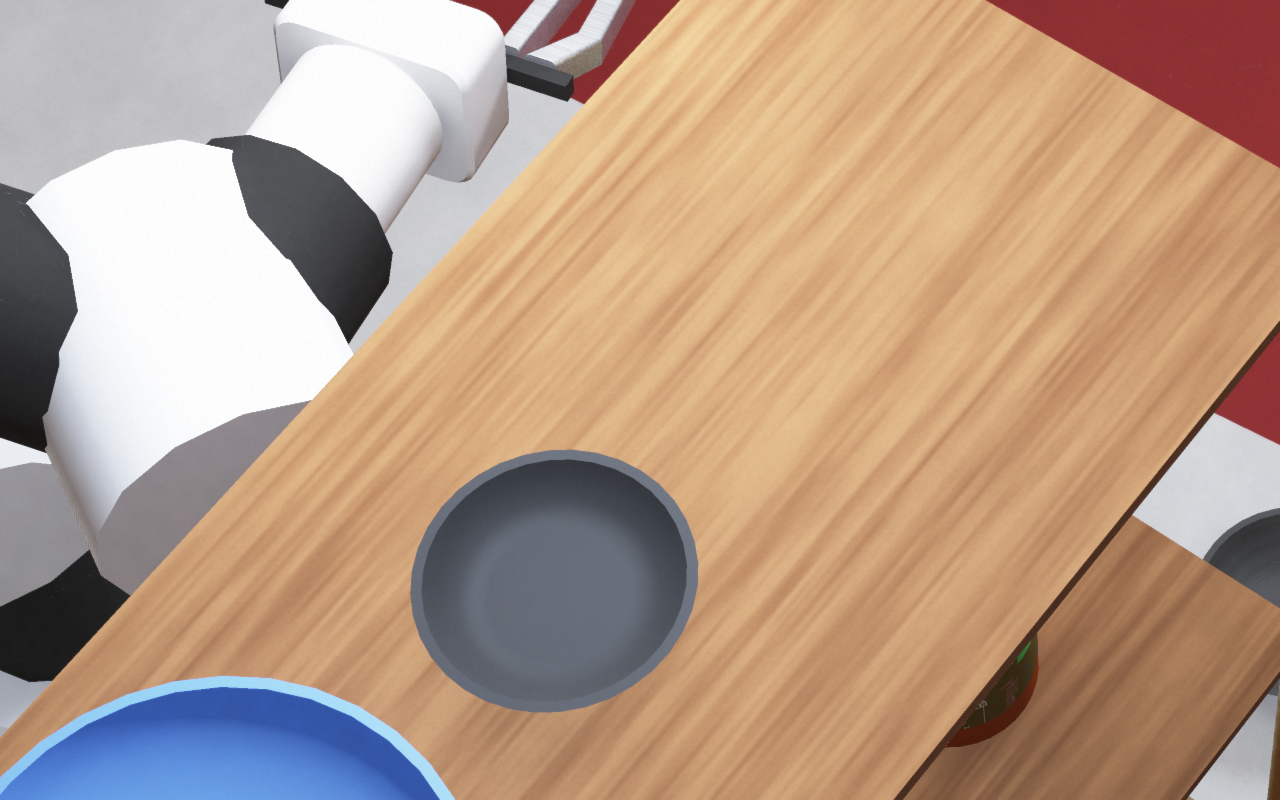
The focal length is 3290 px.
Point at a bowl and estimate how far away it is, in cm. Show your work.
Pixel: (554, 581)
Opposite edges: (411, 581), (697, 581)
Apparent size = 697 - 411 = 286 px
Actual size ≈ 7.5 cm
Distance = focal length · actual size / apparent size = 3290 · 7.5 / 286 = 86.3 cm
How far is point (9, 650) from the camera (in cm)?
142.0
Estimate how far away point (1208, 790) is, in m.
1.396
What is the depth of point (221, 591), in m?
0.883
